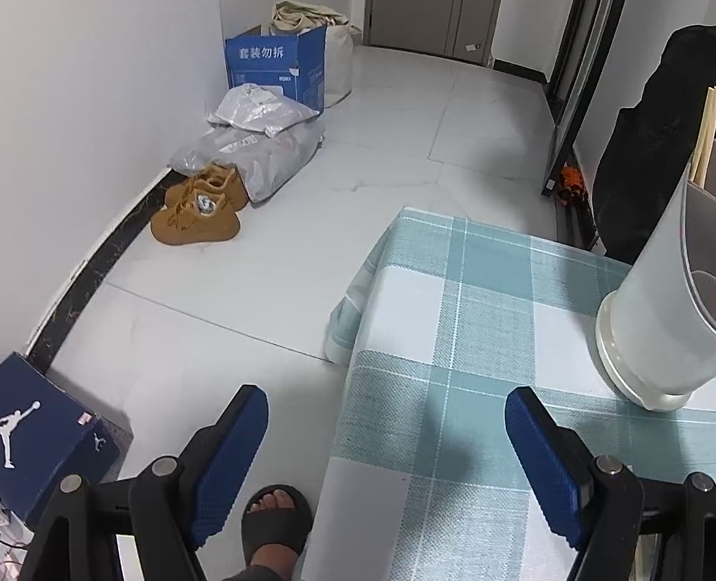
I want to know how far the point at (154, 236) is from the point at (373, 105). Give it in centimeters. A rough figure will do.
102 centimeters.
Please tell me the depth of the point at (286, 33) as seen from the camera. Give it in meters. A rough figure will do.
1.11 meters.
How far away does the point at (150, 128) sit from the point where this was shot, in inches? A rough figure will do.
33 inches.
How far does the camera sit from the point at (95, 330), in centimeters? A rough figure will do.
71 centimeters.
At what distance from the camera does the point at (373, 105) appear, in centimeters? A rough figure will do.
140 centimeters.
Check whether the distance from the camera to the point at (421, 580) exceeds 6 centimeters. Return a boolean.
True
